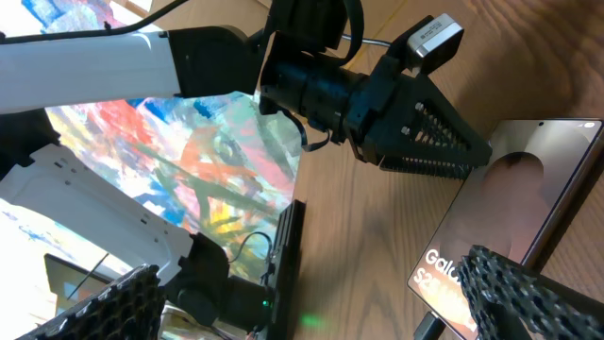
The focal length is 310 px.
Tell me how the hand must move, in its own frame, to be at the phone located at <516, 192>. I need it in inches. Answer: 6.0 inches right; 1.3 inches down; 4.6 inches forward
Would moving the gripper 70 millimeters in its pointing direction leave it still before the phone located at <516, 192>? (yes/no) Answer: yes
